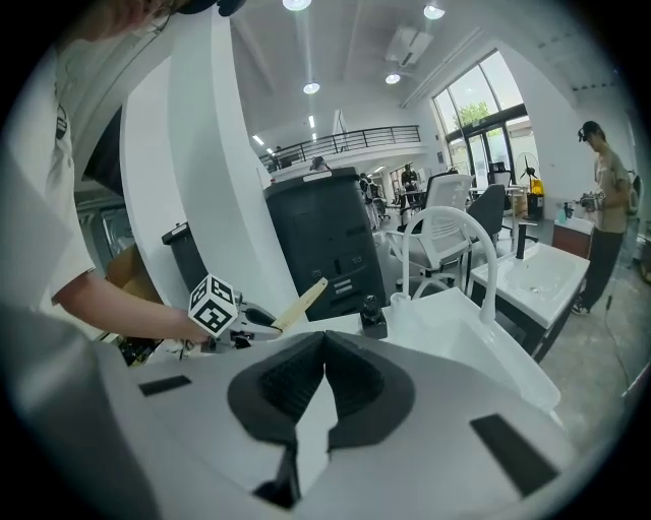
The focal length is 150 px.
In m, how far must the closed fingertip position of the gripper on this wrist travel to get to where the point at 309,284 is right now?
0.70

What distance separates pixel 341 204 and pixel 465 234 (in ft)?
3.12

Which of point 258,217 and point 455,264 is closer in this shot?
point 258,217

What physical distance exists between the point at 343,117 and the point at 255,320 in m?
6.30

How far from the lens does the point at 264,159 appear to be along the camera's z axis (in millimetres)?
4589

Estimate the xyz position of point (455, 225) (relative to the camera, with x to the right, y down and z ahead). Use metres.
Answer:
(0.874, -0.218, 0.844)

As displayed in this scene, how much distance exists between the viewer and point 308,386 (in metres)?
0.08

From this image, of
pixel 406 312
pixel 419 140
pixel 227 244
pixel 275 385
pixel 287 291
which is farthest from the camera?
pixel 419 140

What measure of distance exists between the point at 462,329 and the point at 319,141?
238.32 inches

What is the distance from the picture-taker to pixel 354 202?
0.76 meters

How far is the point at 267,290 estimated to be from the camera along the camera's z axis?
19.16 inches

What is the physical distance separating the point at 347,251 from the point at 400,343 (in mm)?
520

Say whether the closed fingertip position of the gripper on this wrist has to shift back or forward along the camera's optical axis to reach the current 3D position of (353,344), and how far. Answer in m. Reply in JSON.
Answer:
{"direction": "back", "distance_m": 0.029}

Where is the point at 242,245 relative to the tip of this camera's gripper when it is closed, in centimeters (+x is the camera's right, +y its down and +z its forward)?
(-24.6, -9.2, 32.7)

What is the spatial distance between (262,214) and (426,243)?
88.2 cm

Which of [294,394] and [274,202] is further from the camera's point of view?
[274,202]

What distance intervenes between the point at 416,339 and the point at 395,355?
420mm

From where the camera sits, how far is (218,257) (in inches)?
17.36

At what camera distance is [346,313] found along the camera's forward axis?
2.941 ft

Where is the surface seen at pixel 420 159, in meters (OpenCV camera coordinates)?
(3.693, -3.830, 4.804)

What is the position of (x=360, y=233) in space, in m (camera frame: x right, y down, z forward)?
(0.187, -0.134, 0.801)

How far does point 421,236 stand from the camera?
0.82 meters

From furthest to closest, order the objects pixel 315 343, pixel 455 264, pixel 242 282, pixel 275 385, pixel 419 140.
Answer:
pixel 419 140
pixel 455 264
pixel 242 282
pixel 315 343
pixel 275 385

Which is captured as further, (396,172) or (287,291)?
(396,172)

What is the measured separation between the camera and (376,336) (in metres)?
0.40

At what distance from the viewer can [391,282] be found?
1439mm

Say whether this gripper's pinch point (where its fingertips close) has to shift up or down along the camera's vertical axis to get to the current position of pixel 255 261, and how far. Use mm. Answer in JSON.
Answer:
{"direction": "up", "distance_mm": 43}
